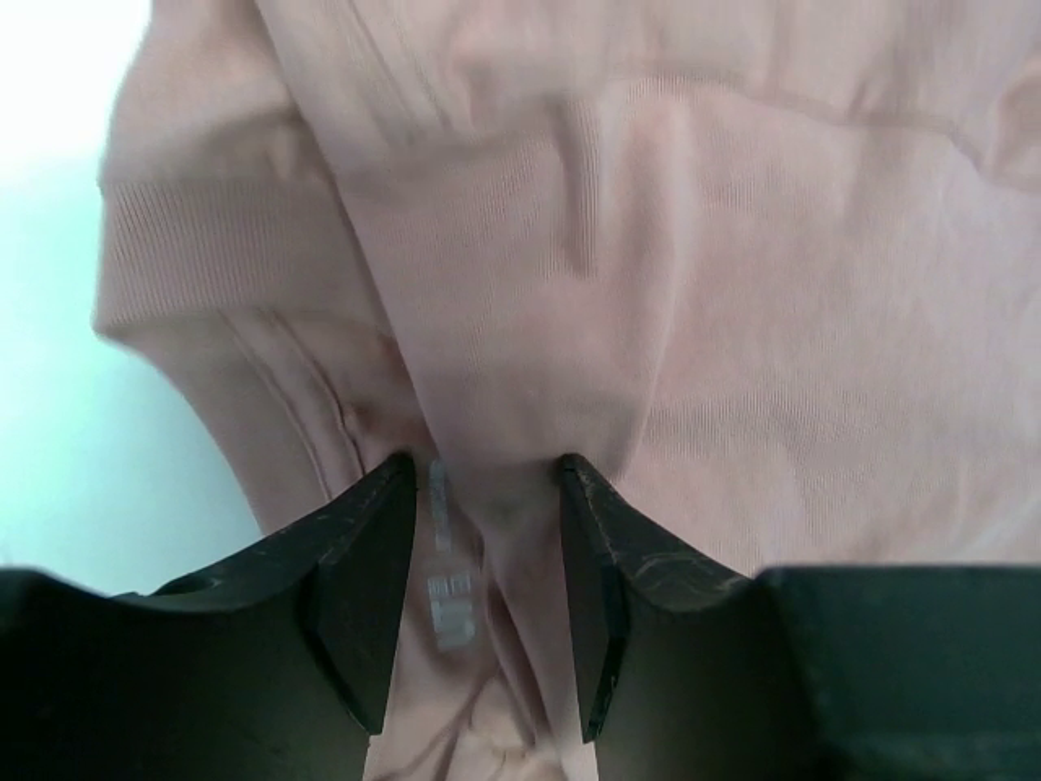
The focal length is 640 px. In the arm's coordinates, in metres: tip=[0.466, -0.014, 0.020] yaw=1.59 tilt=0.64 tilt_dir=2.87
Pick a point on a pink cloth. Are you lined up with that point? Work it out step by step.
Pink cloth: pixel (709, 248)
Going straight down, the gripper lands at: (484, 466)
Error right in the image ≈ 0.057 m
Error up in the image ≈ 0.049 m
Image right, in the arm's axes = (cos(yaw), sin(yaw)) = (cos(1.59), sin(1.59)) = (-0.019, 1.000)
Image up, in the arm's axes = (-sin(yaw), cos(yaw)) = (-1.000, -0.019)
Move = error right × image right + error up × image up = 0.057 × (-0.019, 1.000) + 0.049 × (-1.000, -0.019) = (-0.050, 0.056) m
Target = tip + move = (0.466, -0.014) + (-0.050, 0.056) = (0.416, 0.042) m
Distance to move = √((-0.050)² + 0.056²) = 0.075 m
Lined up (within 0.02 m)? 0.075 ≥ 0.02, so no
